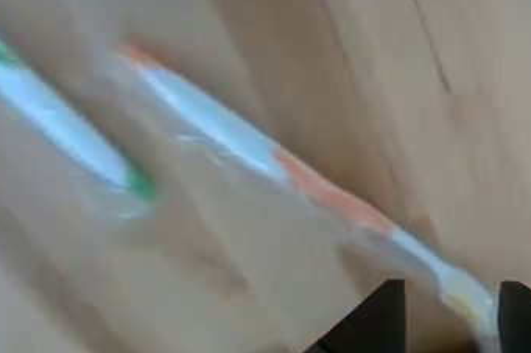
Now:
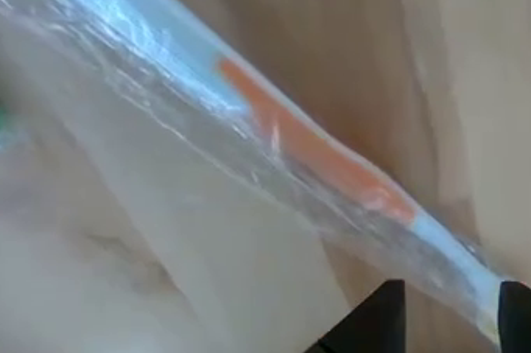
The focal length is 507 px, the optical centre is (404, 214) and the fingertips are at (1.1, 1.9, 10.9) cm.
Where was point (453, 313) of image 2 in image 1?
[430, 295]
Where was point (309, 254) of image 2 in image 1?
[328, 259]
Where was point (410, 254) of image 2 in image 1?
[393, 255]
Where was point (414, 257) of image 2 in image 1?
[396, 257]
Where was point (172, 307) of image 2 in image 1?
[244, 302]
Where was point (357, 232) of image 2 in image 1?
[358, 243]
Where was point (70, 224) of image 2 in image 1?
[185, 250]
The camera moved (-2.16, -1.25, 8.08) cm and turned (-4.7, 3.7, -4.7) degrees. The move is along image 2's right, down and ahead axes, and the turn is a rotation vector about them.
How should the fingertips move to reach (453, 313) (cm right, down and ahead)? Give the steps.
Match in image 1: (430, 295)
Lens distortion: small
With the camera's turn undone = (430, 295) rotated by (4.7, -3.7, 4.7) degrees = (392, 253)
Disparity in x = 392 - 453 = -61 px
Pixels from centre = 392 - 404 = -12 px
Depth = (focal length * move right - pixels from centre * move ahead) / disparity = (507 * (-2.16) - (-12) * 8.08) / (-61) = (-1095.12 - (-96.96)) / (-61) = -998.16 / (-61) = 16.4 cm
Right of the camera = (x - centre x) * depth / focal length = (453 - 404) * 16.4 / 507 = 1.6 cm
Down from the camera = (y - centre y) * depth / focal length = (313 - 214) * 16.4 / 507 = 3.2 cm
From the fingertips = (right, down, depth) - fingertips = (1.6, 3.2, 16.4) - (1.1, 1.9, 10.9) = (0.5, 1.3, 5.5) cm
Between the fingers? no
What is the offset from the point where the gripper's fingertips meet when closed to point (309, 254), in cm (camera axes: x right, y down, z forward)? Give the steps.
Match in image 1: (328, 259)
Lens distortion: small
With the camera's turn undone = (328, 259) rotated by (4.7, -3.7, 4.7) degrees = (293, 210)
Disparity in y = 210 - 254 = -44 px
Pixels from centre = 210 - 214 = -4 px
Depth = (focal length * move down - pixels from centre * move ahead) / disparity = (507 * (-1.25) - (-4) * 8.08) / (-44) = (-633.75 - (-32.32)) / (-44) = -601.43 / (-44) = 13.7 cm
Right of the camera = (x - centre x) * depth / focal length = (309 - 404) * 13.7 / 507 = -2.6 cm
Down from the camera = (y - centre y) * depth / focal length = (254 - 214) * 13.7 / 507 = 1.1 cm
From the fingertips = (right, down, depth) - fingertips = (-2.6, 1.1, 13.7) - (1.1, 1.9, 10.9) = (-3.7, -0.8, 2.8) cm
Between the fingers? no
